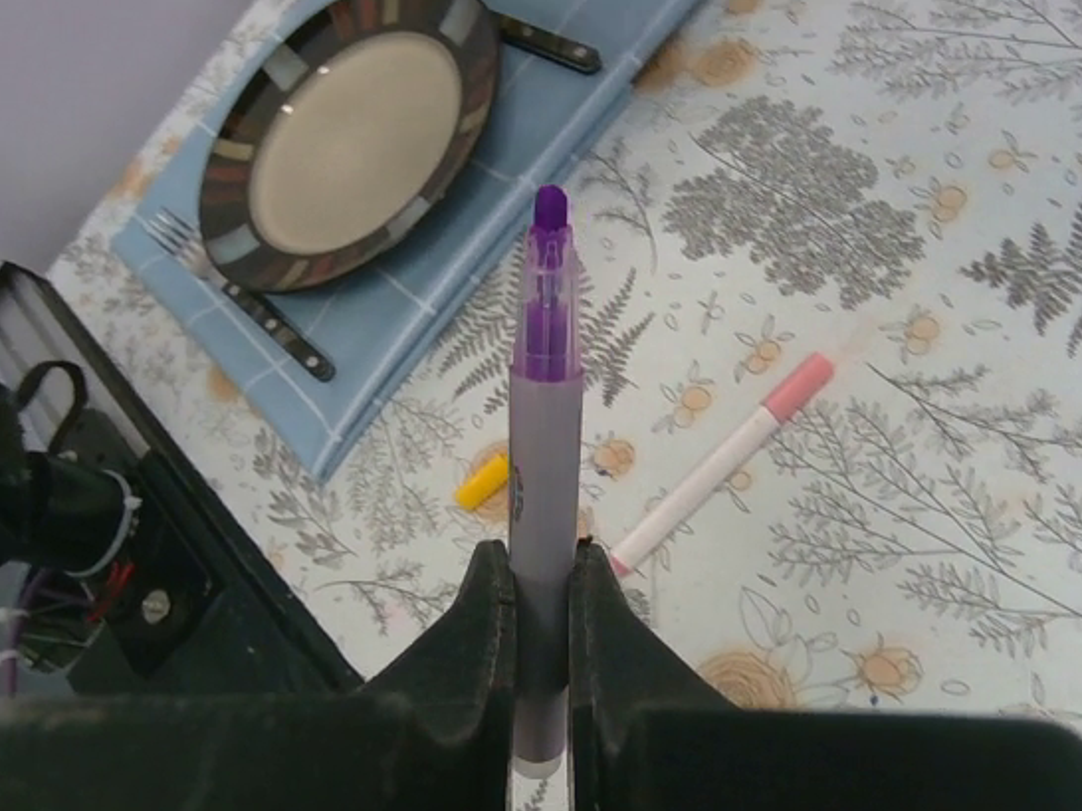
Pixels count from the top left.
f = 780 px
(1) Determine the physical width of the purple pen at (x=547, y=383). [mm]
Solution: 10 millimeters
(2) I'm trying to figure out if the yellow cap at (x=486, y=482) or the purple pen at (x=547, y=383) is closer to the camera. Which?
[1] the yellow cap
[2] the purple pen
Solution: [2]
(3) Which is closer: the fork, the white-pink pen at (x=803, y=383)?
[1] the fork
[2] the white-pink pen
Solution: [2]
